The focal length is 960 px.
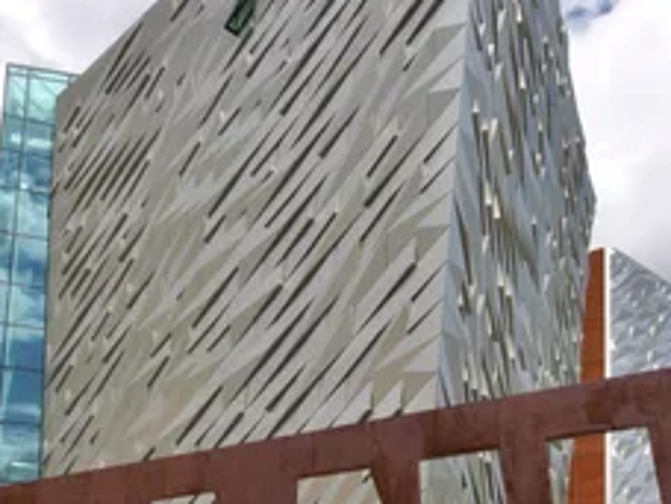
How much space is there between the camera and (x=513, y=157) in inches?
1011

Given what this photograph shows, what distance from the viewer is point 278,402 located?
21613 mm

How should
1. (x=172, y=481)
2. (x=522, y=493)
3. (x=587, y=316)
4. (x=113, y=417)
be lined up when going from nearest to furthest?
(x=522, y=493) < (x=172, y=481) < (x=113, y=417) < (x=587, y=316)

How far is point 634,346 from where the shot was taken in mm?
46895

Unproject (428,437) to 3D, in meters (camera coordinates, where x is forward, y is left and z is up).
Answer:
(7.65, -0.74, -1.48)

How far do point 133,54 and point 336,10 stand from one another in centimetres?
1202

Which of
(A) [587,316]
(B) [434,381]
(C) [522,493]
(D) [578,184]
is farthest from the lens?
(A) [587,316]

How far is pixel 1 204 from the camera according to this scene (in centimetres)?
3683

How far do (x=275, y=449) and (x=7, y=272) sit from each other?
2983cm

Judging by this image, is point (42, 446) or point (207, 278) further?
point (42, 446)

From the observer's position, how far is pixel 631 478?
42428mm

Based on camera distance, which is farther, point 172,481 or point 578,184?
point 578,184

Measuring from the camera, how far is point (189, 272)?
26318 mm

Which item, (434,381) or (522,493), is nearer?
(522,493)

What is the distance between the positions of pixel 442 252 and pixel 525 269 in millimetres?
8332

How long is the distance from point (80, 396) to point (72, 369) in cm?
161

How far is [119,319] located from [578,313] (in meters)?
17.4

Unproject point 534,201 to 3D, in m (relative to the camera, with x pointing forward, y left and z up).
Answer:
(28.54, -5.88, 1.48)

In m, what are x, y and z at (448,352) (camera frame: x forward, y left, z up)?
(19.00, -2.24, -1.98)

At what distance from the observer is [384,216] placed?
67.9 feet

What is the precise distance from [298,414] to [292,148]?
684cm

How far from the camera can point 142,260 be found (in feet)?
95.4

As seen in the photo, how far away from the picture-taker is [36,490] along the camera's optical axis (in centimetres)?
955
